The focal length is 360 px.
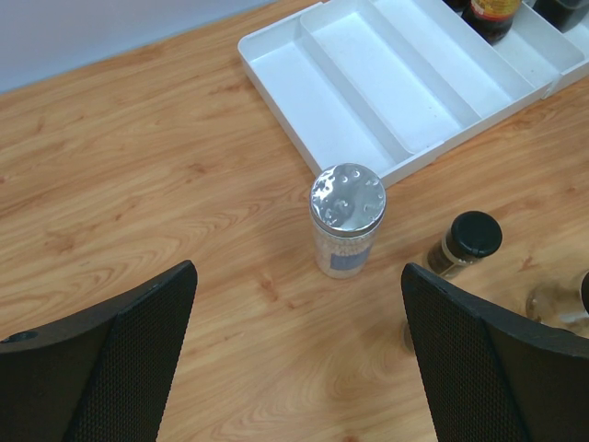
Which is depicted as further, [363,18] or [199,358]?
[363,18]

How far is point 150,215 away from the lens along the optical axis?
0.44 metres

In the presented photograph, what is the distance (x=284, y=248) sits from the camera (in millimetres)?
412

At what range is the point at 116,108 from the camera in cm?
50.1

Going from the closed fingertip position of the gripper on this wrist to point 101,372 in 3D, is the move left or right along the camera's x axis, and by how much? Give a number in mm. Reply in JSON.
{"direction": "left", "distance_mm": 43}

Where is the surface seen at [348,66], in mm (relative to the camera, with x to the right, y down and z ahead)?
(66, -217, 494)

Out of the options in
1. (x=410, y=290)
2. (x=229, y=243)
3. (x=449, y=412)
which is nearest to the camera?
(x=449, y=412)

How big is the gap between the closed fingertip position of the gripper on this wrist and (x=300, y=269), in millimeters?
255

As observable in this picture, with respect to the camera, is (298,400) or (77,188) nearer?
(298,400)

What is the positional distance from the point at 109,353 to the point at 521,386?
8.9cm

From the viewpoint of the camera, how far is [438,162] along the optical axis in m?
0.44

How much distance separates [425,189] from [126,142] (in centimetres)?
39.2

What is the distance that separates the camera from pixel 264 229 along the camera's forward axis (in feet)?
1.38

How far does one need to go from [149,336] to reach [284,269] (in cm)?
30.1

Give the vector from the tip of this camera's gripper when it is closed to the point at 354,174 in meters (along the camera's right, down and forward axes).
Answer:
(0.042, -0.058, 0.123)

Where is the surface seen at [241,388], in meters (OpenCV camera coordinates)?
(-0.060, 0.166, 0.362)

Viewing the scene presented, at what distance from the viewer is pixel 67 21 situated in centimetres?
48.9

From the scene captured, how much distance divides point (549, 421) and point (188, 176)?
0.44 metres

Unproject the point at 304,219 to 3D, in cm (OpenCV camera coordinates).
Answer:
(0.4, -0.5, 42.3)

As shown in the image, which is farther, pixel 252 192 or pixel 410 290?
pixel 252 192

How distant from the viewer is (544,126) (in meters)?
0.45

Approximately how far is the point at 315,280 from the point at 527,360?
1.091 feet

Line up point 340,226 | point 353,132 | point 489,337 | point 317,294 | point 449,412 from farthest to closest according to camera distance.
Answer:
point 353,132, point 317,294, point 340,226, point 449,412, point 489,337

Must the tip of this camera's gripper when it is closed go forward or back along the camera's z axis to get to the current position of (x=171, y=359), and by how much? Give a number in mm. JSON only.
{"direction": "back", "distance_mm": 27}

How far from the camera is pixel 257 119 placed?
0.48 meters

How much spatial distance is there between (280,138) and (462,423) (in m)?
0.41

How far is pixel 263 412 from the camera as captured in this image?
1.158 feet
